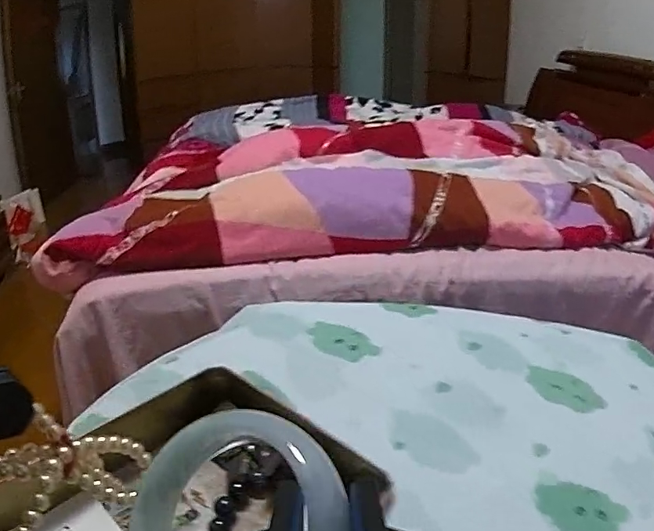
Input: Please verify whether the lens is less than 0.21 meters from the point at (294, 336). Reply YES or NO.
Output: NO.
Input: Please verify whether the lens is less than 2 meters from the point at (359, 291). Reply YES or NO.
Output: YES.
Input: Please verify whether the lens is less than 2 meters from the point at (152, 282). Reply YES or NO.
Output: YES.
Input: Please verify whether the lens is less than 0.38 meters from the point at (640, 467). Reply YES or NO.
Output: YES.
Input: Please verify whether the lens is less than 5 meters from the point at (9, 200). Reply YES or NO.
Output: YES.
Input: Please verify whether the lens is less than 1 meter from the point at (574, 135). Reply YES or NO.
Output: NO.
